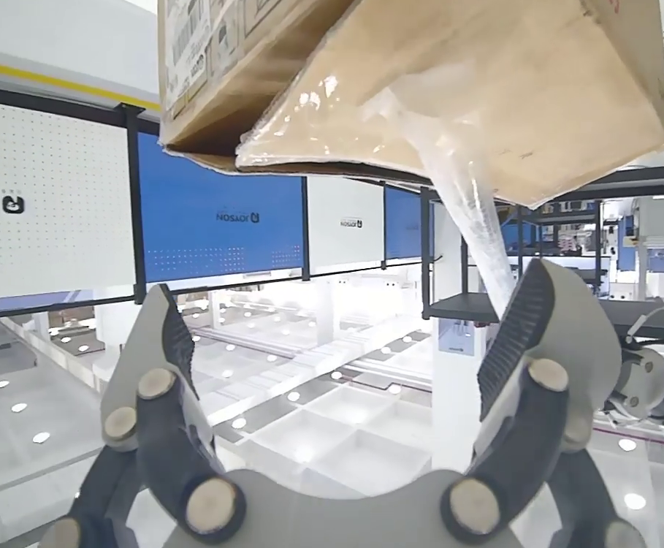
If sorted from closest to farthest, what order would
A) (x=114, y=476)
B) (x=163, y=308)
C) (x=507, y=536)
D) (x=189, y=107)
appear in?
(x=507, y=536), (x=114, y=476), (x=163, y=308), (x=189, y=107)

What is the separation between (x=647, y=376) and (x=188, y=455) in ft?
1.370

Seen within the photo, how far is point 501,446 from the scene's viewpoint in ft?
0.214

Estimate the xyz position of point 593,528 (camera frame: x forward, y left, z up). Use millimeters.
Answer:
(63, -50, -50)

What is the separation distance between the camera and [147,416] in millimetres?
78

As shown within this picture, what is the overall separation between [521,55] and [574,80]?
4.3 cm

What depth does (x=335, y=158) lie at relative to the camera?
17.7 cm

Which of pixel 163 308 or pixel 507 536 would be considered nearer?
pixel 507 536

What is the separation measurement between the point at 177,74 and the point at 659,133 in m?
0.332

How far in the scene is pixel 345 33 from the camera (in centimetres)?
9.5

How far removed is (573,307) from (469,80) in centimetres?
9.4

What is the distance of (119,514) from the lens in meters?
0.076

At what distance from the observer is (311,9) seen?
0.106 metres

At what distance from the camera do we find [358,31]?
0.095 m

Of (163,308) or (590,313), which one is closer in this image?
(590,313)

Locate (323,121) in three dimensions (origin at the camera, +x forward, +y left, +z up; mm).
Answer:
(139, 4, 60)

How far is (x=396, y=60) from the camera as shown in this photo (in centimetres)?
10.8

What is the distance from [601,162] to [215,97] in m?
0.292

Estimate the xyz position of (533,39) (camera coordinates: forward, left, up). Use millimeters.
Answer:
(105, -68, 79)

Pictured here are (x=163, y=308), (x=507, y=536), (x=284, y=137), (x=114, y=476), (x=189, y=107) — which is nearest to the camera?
(x=507, y=536)

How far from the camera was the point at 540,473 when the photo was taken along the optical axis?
0.204ft

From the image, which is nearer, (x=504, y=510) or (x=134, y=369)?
(x=504, y=510)
